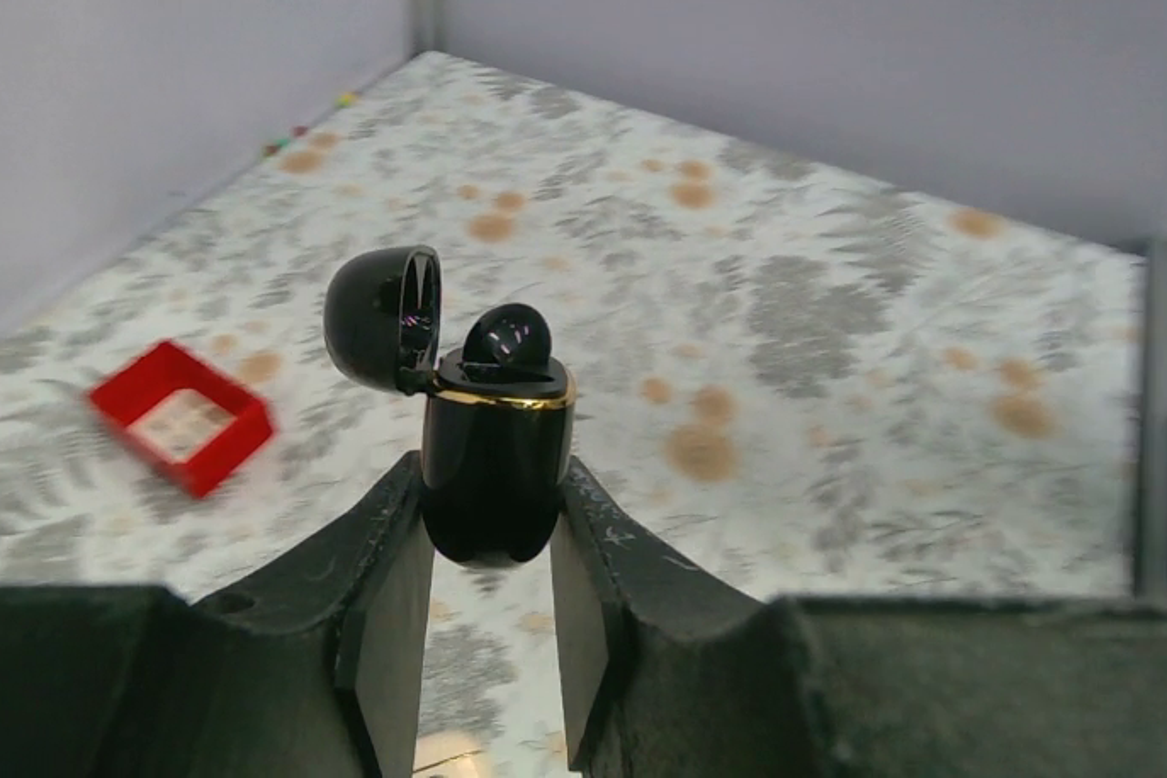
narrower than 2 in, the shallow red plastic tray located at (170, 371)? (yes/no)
No.

